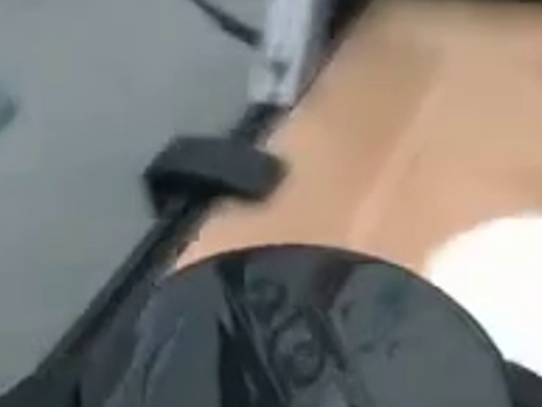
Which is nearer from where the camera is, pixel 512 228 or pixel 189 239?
pixel 512 228

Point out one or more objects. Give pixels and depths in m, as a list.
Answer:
- black lid (293,399): 0.087 m

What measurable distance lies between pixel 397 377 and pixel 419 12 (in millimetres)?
405

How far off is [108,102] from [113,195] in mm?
328

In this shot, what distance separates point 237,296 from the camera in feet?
0.320

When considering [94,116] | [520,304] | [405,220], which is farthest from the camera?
[94,116]

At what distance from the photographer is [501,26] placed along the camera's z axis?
451 mm

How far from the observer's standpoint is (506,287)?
0.176 metres

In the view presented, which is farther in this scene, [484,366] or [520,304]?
[520,304]

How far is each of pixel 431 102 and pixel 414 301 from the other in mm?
326

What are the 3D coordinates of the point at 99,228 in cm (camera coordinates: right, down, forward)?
(-30.7, 4.6, 161.4)

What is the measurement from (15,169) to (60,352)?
1534 millimetres

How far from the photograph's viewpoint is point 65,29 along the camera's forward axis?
222.6 cm

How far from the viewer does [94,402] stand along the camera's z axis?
88 mm

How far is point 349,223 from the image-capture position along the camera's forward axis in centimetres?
35.9

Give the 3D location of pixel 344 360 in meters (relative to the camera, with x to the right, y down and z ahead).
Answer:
(0.007, 0.016, 0.091)

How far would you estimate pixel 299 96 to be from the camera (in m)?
0.432

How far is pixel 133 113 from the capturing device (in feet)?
6.165
